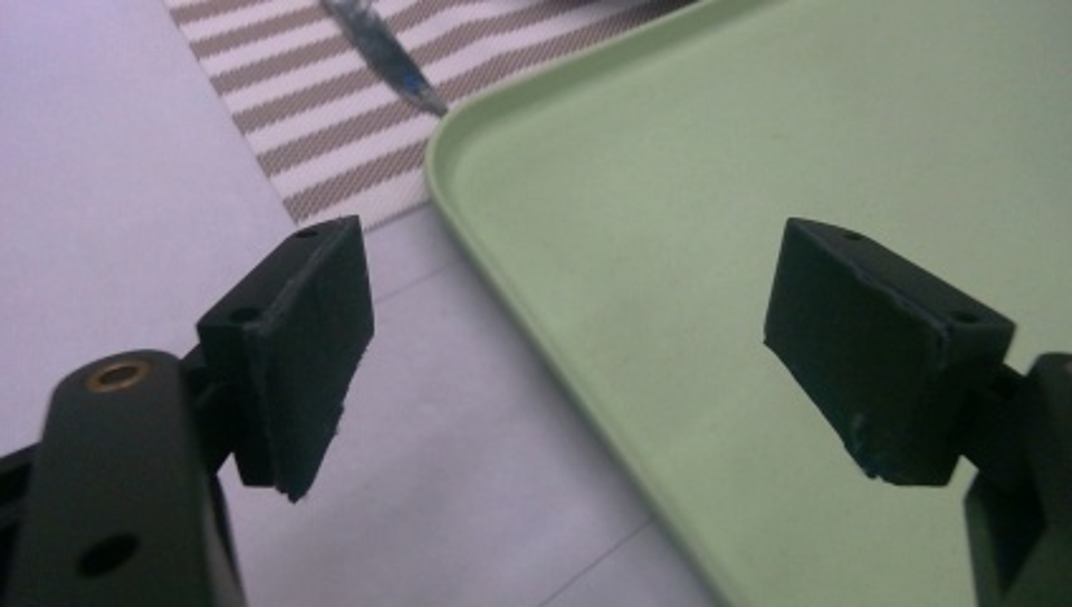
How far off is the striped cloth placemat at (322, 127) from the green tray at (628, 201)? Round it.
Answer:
4in.
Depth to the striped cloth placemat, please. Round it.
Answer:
8in.
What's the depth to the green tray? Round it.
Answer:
7in.
